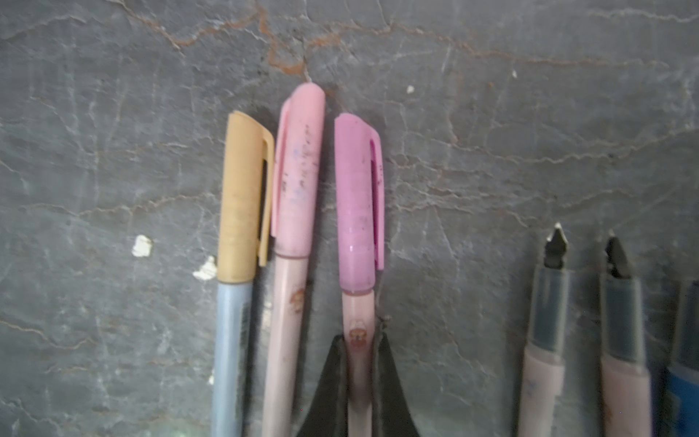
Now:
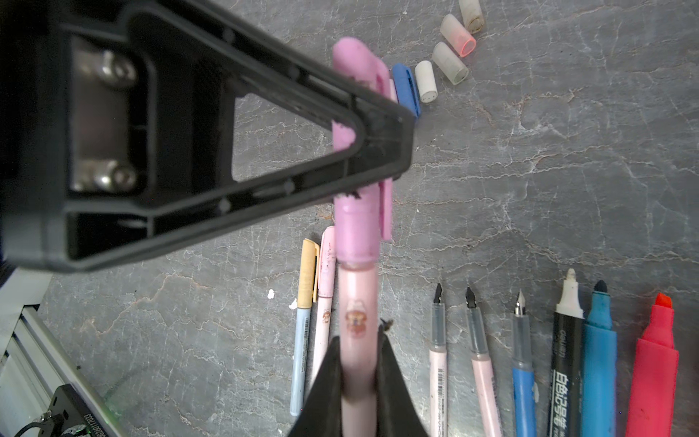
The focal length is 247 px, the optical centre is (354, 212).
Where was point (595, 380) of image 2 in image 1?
out of view
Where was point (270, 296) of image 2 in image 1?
[139, 251]
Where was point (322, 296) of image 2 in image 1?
[286, 255]
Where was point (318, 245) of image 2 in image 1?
[271, 133]
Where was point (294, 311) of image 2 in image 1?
[208, 286]
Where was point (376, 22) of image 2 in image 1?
out of view
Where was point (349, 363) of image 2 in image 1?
moved
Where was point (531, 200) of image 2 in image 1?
out of view
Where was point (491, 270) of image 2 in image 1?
[646, 204]
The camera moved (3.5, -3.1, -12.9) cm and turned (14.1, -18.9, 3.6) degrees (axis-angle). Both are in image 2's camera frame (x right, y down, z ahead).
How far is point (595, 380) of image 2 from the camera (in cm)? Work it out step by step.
In image 1: out of view, so can't triangulate
Depth ≈ 13.9 cm
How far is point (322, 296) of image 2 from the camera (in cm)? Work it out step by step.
In image 1: (286, 255)
Lens distortion: small
With the camera's turn undone = (286, 255) rotated by (-14.1, 18.9, -3.6) degrees = (372, 321)
Disparity in x = 372 − 322 = 50 px
Pixels from centre = 372 − 354 = 18 px
Depth = (focal length × move right − pixels from centre × move ahead) ÷ disparity = (247 × 3.5 − 18 × (-12.9)) ÷ 50 = (864.5 − (-232.2)) ÷ 50 = 1096.7 ÷ 50 = 21.9 cm
